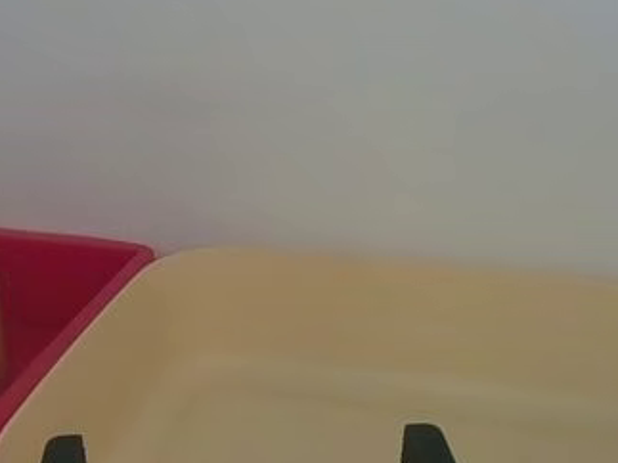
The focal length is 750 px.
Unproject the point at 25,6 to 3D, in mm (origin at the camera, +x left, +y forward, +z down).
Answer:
(169, 440, -134)

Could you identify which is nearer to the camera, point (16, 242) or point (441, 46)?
point (441, 46)

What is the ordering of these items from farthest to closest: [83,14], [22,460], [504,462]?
[83,14]
[504,462]
[22,460]

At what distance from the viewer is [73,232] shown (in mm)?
485

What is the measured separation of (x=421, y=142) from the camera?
0.430 meters

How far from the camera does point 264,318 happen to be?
0.459m

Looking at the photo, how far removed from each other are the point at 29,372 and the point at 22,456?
0.058 m

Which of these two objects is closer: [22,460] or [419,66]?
[22,460]

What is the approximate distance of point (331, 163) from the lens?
0.443 m

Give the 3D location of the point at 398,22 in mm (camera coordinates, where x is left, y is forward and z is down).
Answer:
(-45, 409, -108)

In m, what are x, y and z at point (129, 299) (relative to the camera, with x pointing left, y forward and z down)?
(0.097, 0.394, 0.036)

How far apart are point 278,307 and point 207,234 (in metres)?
0.065

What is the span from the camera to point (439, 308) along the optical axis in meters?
0.443

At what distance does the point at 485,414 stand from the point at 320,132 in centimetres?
18.3

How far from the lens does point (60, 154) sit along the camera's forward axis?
0.469 meters

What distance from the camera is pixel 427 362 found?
0.451 m

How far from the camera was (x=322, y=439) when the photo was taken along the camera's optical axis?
0.410m

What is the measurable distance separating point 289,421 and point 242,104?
184mm

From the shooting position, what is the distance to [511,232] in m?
0.438

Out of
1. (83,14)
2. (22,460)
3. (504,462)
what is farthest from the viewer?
(83,14)

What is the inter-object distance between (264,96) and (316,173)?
0.053 m

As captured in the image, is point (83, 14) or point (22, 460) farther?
point (83, 14)

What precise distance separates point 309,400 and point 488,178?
0.161 m
